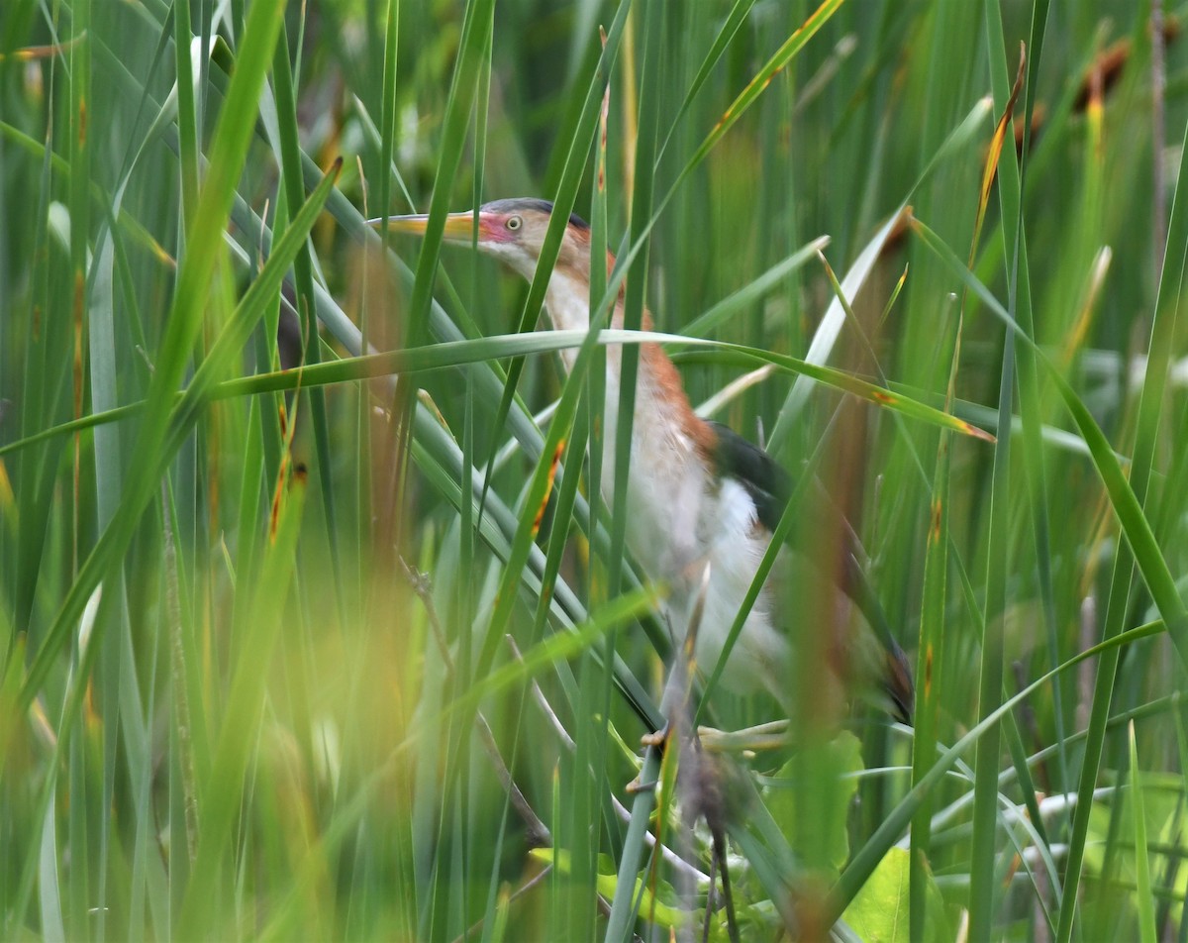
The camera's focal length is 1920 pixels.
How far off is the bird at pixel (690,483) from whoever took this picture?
674 millimetres.
